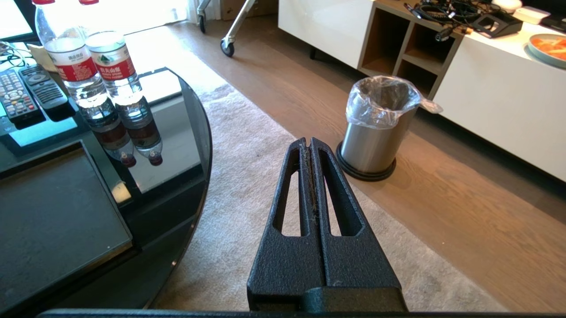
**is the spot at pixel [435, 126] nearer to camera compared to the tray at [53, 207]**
No.

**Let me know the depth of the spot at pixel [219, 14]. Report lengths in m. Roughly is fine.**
It's 1.99 meters away.

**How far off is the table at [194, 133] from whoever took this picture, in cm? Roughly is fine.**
Roughly 54 centimeters from the viewpoint.

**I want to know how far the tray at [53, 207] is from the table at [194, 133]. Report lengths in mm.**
239 millimeters

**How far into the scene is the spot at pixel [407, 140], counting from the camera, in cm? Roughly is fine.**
120 centimeters, roughly.

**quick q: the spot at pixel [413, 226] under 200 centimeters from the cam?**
Yes.

